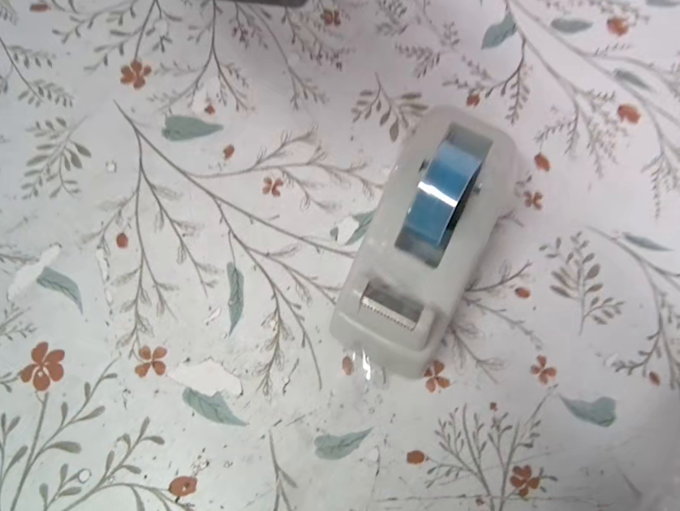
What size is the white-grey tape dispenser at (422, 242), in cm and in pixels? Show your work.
Real span ≈ 12.0 cm
Edge pixels: (366, 356), (483, 122)
Span in pixels = √((483 - 366)² + (356 - 122)²) = 262 px
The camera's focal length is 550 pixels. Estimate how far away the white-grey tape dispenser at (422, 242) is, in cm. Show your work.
Depth = focal length · real span / span in pixels = 550 · 12.0 / 262 = 25.2 cm
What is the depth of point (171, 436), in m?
0.239
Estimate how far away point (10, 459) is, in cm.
22.9
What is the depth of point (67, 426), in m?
0.236
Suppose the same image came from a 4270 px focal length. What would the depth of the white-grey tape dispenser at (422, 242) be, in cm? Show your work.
Depth = focal length · real span / span in pixels = 4270 · 12.0 / 262 = 195.6 cm
